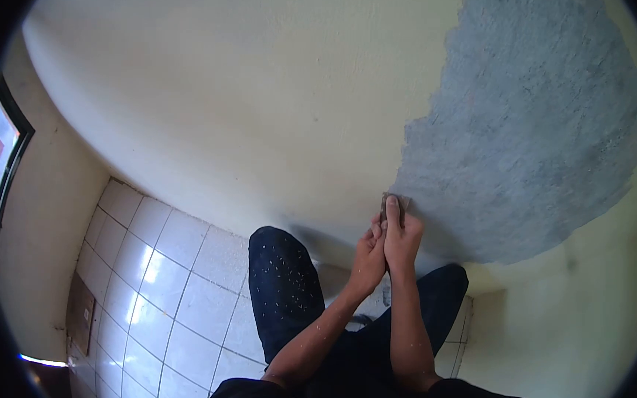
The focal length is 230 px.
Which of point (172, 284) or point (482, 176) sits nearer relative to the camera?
point (482, 176)

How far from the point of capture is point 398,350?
0.34 m

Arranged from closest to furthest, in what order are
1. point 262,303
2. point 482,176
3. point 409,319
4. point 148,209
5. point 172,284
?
point 482,176, point 409,319, point 262,303, point 172,284, point 148,209

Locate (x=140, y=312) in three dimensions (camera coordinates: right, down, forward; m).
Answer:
(-1.055, 0.675, 0.904)

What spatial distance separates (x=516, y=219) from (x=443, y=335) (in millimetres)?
392

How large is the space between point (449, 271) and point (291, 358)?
0.54m

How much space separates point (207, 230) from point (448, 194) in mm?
1201

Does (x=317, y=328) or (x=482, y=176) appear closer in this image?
(x=482, y=176)

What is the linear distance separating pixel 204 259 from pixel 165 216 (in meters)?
0.42

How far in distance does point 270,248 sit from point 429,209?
38.3cm

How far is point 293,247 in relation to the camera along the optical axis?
60.5cm

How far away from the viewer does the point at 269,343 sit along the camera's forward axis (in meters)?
0.47

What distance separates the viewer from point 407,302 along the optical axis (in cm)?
34.7

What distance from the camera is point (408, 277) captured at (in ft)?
1.15

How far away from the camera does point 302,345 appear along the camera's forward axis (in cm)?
34.8

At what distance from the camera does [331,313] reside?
36.7 cm

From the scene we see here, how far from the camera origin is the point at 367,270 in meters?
0.37

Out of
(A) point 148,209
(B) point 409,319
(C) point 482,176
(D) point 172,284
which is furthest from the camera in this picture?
(A) point 148,209

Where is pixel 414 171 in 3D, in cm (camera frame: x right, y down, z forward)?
(13.8, -3.9, 30.8)

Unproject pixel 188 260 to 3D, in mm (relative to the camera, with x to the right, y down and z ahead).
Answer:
(-721, 344, 1077)

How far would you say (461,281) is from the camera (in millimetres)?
561

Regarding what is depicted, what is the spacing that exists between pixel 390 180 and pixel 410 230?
0.09 m
